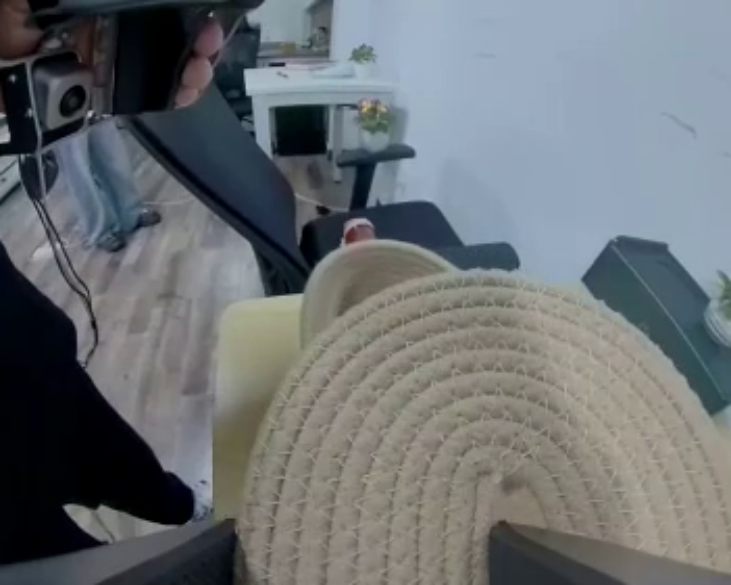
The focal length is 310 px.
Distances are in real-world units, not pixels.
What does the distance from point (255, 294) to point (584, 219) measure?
1.20m

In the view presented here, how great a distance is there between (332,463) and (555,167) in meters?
0.74

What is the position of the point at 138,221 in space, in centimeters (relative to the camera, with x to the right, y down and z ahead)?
(-129.1, -46.0, 164.0)

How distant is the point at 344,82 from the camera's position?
1242 millimetres

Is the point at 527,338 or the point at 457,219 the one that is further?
the point at 457,219

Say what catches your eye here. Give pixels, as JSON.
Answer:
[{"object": "box", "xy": [361, 265]}, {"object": "lid", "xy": [492, 502]}]

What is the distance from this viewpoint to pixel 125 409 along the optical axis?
91.6 cm

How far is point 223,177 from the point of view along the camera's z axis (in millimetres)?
477

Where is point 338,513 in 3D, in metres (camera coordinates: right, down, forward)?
(-0.008, 0.061, 0.074)

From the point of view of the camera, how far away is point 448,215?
1.10 m

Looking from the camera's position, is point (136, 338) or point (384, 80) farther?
point (384, 80)

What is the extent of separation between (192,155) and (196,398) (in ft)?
2.82

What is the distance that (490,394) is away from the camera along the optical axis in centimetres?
9.5

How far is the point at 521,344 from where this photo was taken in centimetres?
10.0

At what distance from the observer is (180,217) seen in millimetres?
1749

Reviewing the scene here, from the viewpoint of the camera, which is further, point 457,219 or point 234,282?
point 234,282

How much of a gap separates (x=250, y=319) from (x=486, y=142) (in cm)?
83.0

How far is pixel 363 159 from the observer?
0.93 m
